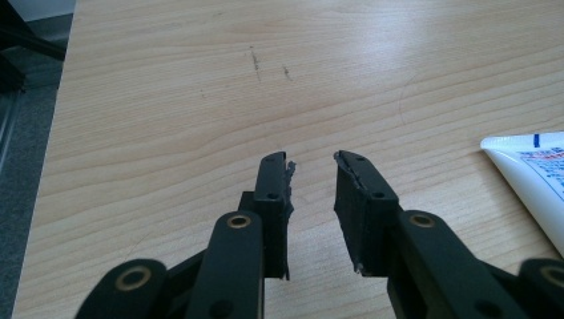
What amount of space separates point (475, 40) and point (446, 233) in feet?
0.738

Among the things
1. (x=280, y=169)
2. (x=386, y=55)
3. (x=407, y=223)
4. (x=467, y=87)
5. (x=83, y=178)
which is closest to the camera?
(x=407, y=223)

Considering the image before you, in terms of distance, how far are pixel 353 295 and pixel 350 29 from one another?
0.665 feet

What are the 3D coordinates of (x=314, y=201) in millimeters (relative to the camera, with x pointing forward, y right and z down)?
(161, 18, 23)

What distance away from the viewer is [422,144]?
0.581ft

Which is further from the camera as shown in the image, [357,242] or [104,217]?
[104,217]

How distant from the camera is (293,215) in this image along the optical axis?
15.7cm

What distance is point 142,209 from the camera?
0.163 meters

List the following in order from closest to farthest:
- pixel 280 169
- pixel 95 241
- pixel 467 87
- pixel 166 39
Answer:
pixel 280 169, pixel 95 241, pixel 467 87, pixel 166 39

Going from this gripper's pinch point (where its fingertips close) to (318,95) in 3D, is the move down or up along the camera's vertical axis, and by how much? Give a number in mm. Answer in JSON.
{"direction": "up", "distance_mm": 47}

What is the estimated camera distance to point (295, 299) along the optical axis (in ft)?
0.442

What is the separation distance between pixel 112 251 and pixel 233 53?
0.534 ft

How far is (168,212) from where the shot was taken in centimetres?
16.2

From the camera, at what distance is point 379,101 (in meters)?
0.197

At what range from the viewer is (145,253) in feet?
0.491

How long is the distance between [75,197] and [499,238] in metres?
0.235

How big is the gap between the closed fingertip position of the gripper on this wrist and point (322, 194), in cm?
5.5

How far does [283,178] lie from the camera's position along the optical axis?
90 mm

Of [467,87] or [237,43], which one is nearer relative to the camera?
[467,87]

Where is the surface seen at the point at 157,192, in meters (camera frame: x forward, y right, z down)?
(0.168, -0.073, 0.019)

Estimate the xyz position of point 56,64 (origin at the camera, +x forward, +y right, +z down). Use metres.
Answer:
(1.265, -0.998, -0.421)

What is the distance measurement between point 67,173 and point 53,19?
1418 millimetres

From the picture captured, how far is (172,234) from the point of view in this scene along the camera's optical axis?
0.507 ft

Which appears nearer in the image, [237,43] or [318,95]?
[318,95]

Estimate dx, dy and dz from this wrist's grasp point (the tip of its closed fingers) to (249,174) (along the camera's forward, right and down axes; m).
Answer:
(0.060, -0.029, 0.007)

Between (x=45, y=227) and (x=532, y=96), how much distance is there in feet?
1.030

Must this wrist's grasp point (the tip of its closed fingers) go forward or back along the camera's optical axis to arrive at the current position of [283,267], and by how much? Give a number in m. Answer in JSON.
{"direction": "back", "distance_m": 0.029}
